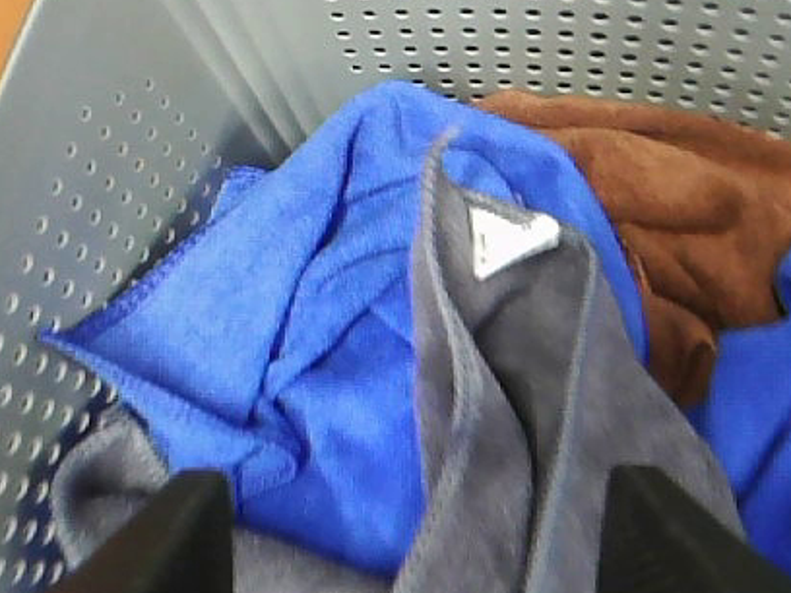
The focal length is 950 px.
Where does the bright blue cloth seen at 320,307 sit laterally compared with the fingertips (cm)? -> 2.5 centimetres left
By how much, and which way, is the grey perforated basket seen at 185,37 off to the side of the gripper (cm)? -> 6.4 centimetres left
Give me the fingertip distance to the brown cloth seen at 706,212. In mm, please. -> Approximately 223 millimetres
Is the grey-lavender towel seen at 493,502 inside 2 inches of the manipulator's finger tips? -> Nope
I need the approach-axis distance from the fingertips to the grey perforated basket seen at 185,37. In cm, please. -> Approximately 18.5 centimetres
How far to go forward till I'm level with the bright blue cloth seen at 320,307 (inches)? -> Approximately 6.1 inches
